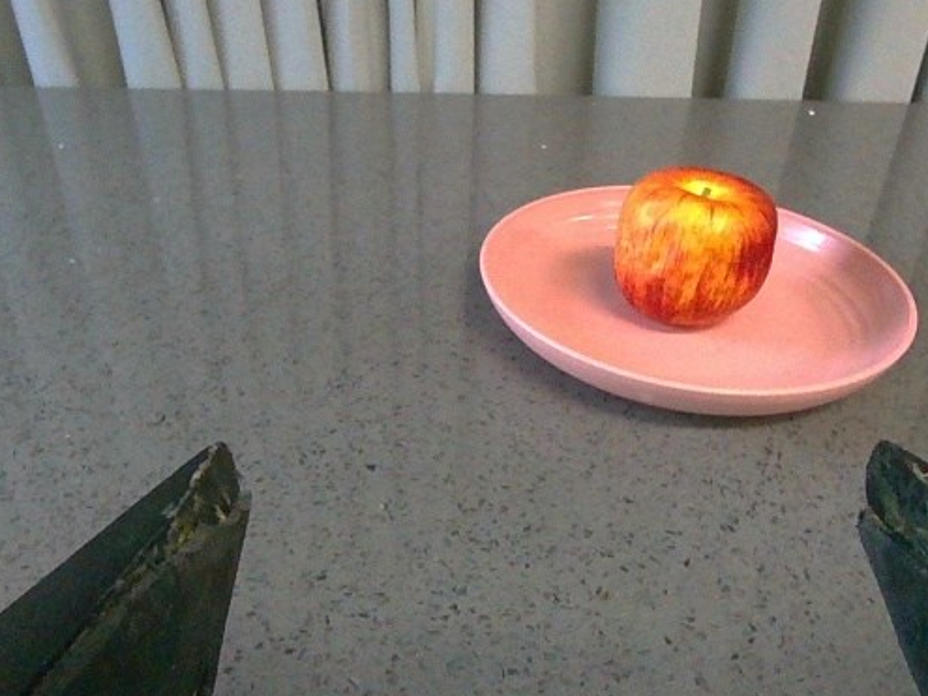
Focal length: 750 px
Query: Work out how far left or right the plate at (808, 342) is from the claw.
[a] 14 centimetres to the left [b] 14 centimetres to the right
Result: [b] 14 centimetres to the right
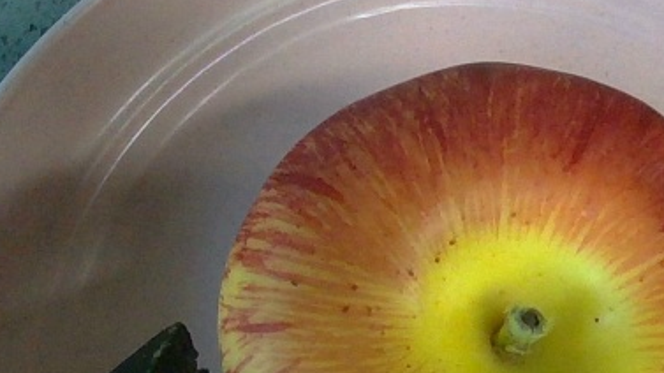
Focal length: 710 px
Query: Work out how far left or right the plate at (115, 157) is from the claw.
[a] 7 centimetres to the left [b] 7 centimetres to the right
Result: [a] 7 centimetres to the left
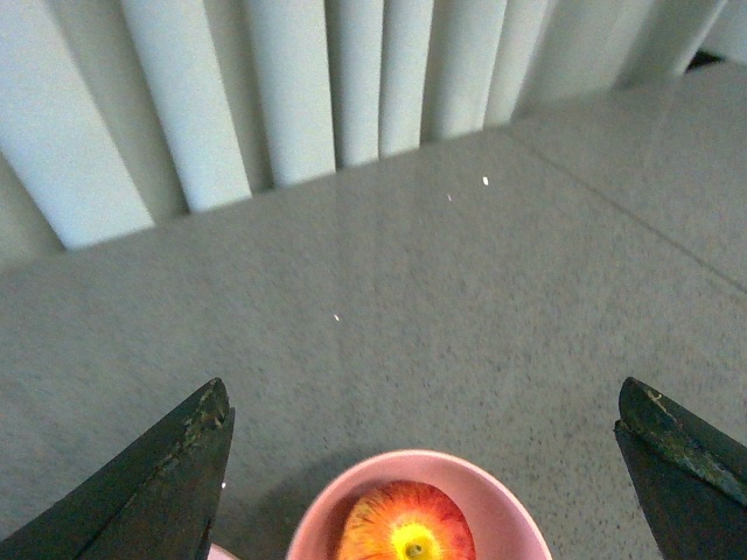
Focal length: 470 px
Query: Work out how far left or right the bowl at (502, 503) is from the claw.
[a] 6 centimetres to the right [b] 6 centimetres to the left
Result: [a] 6 centimetres to the right
